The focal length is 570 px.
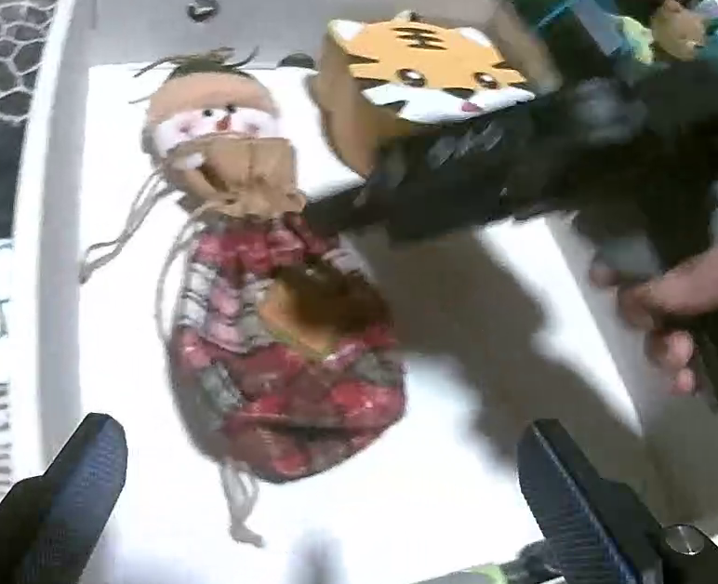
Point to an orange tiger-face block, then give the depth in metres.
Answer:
(430, 83), 0.312 metres

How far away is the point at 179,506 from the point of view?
203 mm

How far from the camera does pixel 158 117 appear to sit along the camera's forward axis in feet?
0.87

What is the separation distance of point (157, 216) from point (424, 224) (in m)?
0.16

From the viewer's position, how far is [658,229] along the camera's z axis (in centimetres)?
16.4

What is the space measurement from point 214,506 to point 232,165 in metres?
0.14

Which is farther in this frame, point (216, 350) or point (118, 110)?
point (118, 110)

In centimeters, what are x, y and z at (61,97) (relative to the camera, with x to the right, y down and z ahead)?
(-11.7, -7.6, 19.5)

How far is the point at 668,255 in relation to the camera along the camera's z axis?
0.16 meters

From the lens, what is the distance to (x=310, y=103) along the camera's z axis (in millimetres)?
348

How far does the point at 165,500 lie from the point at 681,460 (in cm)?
25.8

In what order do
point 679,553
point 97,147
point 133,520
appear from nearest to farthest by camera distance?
point 679,553, point 133,520, point 97,147

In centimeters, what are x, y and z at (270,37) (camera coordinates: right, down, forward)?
(-5.7, -16.5, 34.3)

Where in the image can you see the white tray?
(58, 166)

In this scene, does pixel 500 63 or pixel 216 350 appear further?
pixel 500 63

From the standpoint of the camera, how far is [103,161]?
0.27 metres

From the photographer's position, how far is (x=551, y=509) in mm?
97

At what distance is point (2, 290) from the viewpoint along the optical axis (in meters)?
0.22

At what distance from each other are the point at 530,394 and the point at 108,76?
11.97 inches
